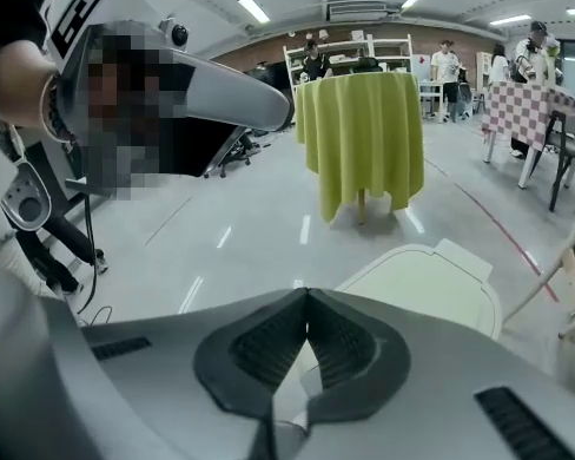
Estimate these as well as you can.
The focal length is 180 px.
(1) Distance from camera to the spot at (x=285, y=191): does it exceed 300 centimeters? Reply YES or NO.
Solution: NO
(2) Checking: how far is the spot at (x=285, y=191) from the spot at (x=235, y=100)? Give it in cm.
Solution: approximately 134.7 centimeters
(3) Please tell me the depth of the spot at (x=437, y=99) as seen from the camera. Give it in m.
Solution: approximately 2.243 meters
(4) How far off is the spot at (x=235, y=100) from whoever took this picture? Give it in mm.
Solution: approximately 82 millimeters
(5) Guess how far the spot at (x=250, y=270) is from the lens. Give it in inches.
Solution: approximately 34.4 inches
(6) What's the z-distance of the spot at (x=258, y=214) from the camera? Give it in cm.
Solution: approximately 124.6 centimeters
